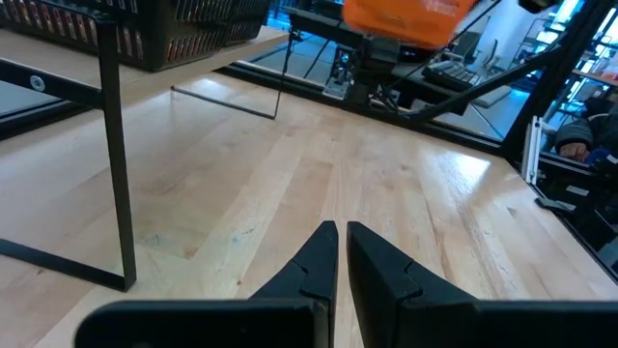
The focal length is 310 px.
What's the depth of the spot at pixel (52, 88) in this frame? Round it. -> 16 centimetres from the camera.
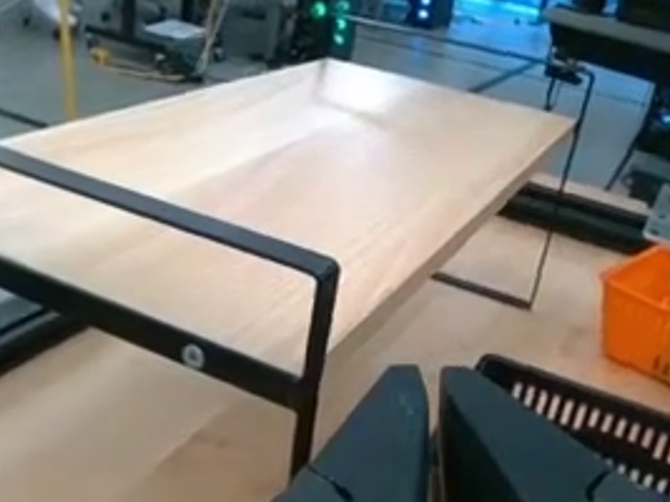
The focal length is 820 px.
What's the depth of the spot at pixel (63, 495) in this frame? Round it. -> 39 centimetres from the camera.
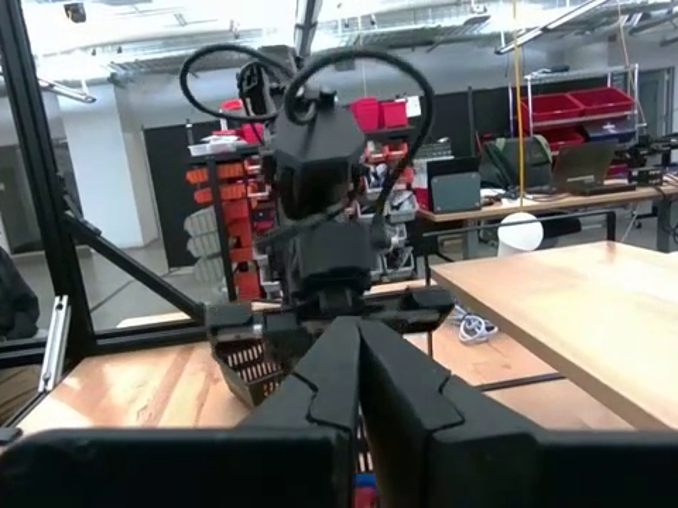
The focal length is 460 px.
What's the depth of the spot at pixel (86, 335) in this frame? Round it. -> 70 centimetres from the camera.
